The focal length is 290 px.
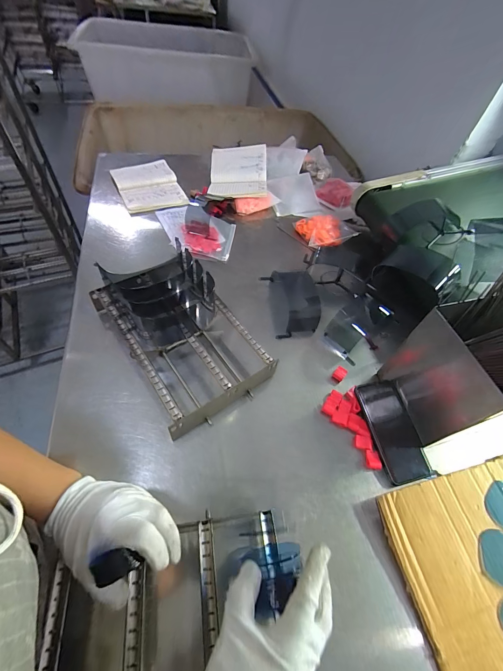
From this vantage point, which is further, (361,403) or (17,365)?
(17,365)

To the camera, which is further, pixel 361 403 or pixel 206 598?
pixel 361 403

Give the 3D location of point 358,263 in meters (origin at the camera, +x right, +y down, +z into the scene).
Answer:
(0.268, -0.180, 0.741)

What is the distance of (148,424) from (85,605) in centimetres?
22.6

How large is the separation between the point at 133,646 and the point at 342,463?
336 mm

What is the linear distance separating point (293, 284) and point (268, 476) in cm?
40.4

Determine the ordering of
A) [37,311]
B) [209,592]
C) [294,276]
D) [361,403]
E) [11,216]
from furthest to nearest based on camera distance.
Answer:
[37,311] → [11,216] → [294,276] → [361,403] → [209,592]

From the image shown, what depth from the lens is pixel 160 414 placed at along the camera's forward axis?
0.481 m

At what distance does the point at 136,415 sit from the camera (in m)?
0.475

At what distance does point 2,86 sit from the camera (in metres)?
0.891

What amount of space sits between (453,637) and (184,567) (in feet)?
1.884

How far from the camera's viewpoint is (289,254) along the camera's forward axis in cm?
77.8

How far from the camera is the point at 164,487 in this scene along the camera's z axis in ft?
1.378

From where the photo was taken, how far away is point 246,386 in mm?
500

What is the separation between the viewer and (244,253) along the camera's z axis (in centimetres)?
75.4

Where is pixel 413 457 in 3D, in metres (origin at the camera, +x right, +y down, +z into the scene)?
(0.266, 0.199, 0.483)

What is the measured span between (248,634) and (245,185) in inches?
38.01

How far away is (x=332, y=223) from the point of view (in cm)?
83.3

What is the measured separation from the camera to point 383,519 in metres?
0.424

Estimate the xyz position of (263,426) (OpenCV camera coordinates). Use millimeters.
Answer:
(20, 155, 499)

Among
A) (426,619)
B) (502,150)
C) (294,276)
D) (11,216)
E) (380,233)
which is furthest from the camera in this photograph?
(11,216)

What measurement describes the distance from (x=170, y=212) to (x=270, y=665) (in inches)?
33.44

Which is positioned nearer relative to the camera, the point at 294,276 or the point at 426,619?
the point at 426,619
